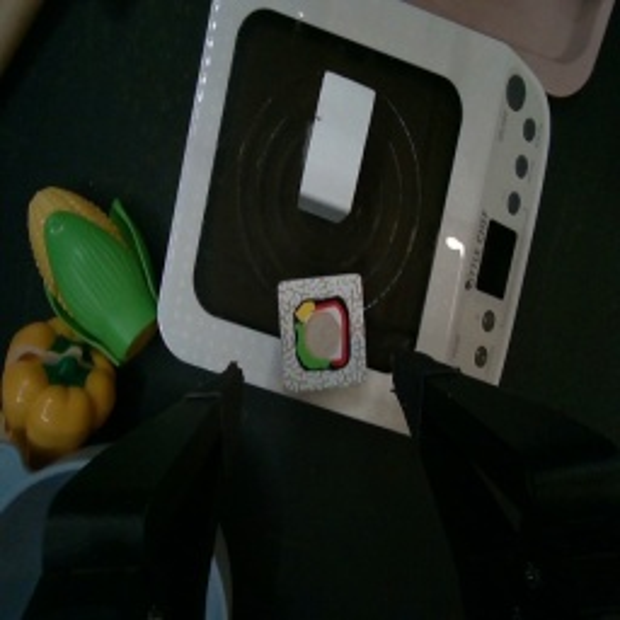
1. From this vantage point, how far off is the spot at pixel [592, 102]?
approx. 202 millimetres
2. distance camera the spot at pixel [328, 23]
approx. 182 millimetres
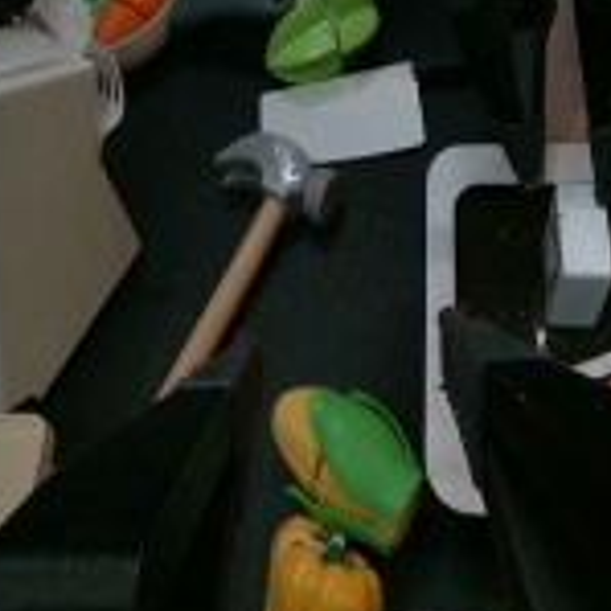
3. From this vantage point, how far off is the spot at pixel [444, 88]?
approx. 383 millimetres
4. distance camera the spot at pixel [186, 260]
approx. 368 millimetres
